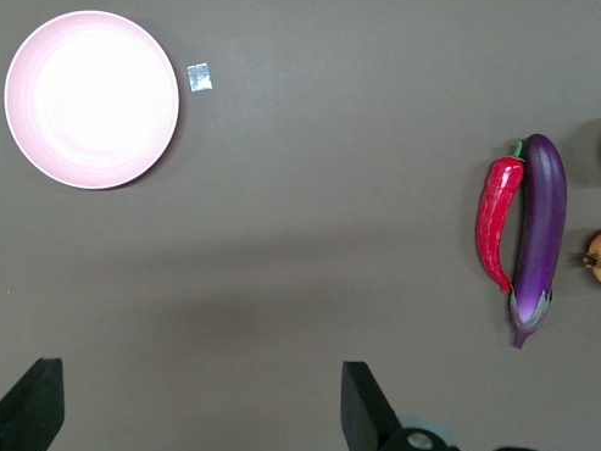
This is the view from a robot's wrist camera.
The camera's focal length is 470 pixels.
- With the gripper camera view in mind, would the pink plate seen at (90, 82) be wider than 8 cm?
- Yes.
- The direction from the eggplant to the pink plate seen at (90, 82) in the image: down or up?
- Up.
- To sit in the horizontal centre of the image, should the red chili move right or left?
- Left.
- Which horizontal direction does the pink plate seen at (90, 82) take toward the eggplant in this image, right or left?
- Right.
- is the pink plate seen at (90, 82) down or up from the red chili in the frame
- Up.
